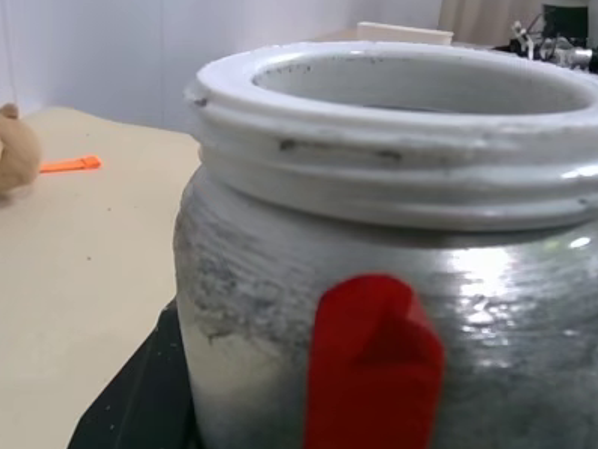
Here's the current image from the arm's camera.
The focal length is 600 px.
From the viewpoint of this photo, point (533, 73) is 7.0 centimetres away.
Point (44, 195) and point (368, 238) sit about 54.9 centimetres from each other.
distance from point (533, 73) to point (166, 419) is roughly 5.7 centimetres
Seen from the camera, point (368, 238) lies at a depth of 5.7 centimetres.
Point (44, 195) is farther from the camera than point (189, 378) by 48.2 centimetres.
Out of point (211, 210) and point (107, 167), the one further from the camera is point (107, 167).
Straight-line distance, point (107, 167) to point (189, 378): 59.3 centimetres.
